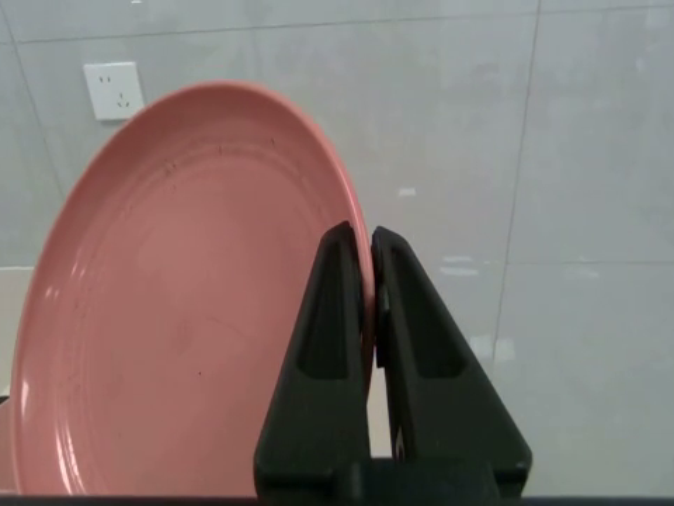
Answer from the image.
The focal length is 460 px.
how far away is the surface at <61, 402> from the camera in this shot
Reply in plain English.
165mm from the camera.
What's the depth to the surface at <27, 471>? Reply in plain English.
Estimated at 154mm.
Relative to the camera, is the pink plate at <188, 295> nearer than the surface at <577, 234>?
Yes
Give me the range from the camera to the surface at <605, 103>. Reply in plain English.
The depth is 614mm.
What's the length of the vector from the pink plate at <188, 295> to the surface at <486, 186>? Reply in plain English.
Best guess: 601mm.
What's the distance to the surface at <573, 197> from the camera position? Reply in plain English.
682mm from the camera.
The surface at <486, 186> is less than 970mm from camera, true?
Yes
